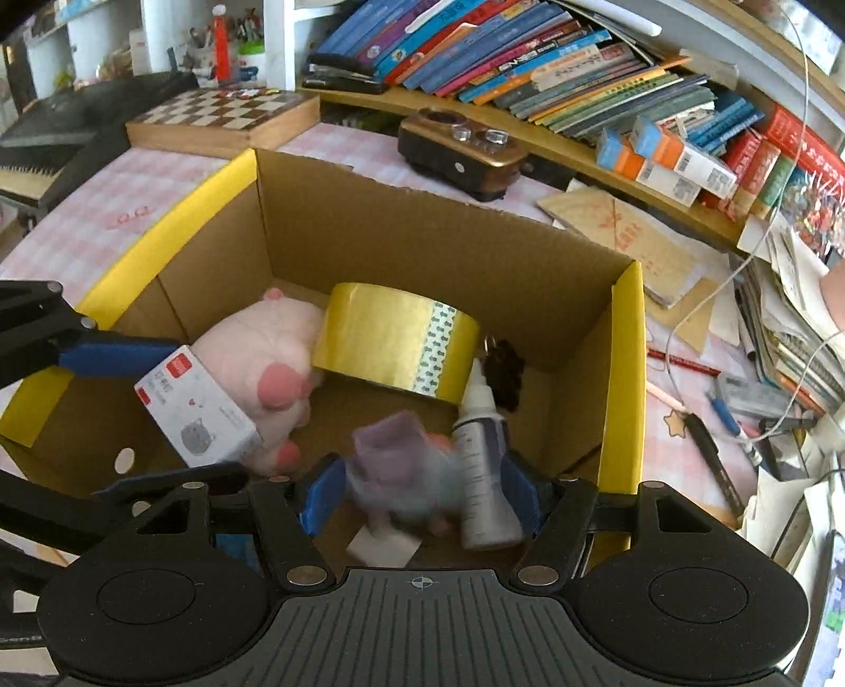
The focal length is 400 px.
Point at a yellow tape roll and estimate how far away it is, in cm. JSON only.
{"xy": [394, 344], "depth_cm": 17.1}
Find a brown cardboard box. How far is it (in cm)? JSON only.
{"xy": [449, 238], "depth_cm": 20.7}
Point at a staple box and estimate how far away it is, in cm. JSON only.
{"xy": [198, 410], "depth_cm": 12.9}
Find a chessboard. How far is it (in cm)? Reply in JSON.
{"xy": [222, 114], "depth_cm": 38.1}
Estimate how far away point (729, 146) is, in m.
0.353
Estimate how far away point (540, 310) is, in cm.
22.3
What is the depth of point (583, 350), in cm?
21.9
